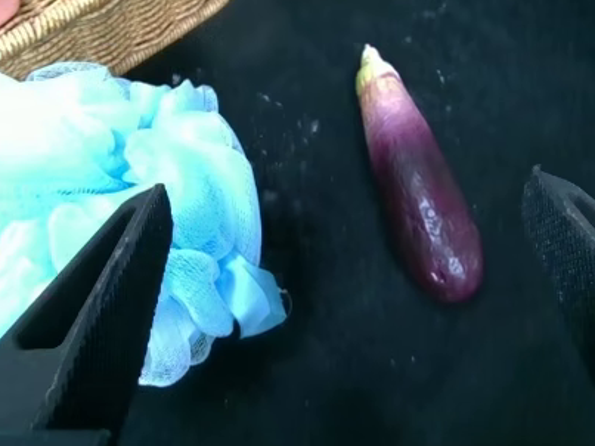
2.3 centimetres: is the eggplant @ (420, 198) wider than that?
Yes.

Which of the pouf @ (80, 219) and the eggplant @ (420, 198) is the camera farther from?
eggplant

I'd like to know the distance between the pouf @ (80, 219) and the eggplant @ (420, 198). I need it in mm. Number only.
167

